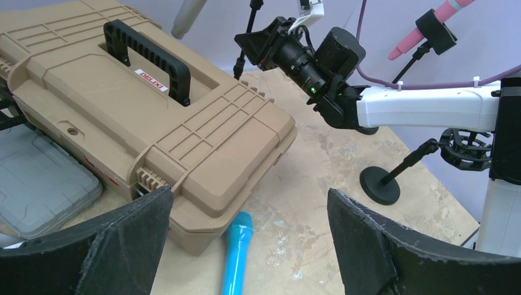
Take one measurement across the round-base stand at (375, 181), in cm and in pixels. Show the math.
Actual size ~ 10.8 cm
Opposite edges: (363, 169), (395, 201)
Size in the image = sqrt((395 - 363)**2 + (201 - 169)**2) = 45 px
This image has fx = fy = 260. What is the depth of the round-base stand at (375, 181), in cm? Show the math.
Depth = focal length * actual size / size in the image = 260 * 10.8 / 45 = 62.4 cm
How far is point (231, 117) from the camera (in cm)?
37.0
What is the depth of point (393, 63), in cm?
83.2
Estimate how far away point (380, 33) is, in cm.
84.4
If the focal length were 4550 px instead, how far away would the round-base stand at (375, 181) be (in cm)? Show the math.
Depth = focal length * actual size / size in the image = 4550 * 10.8 / 45 = 1092.0 cm
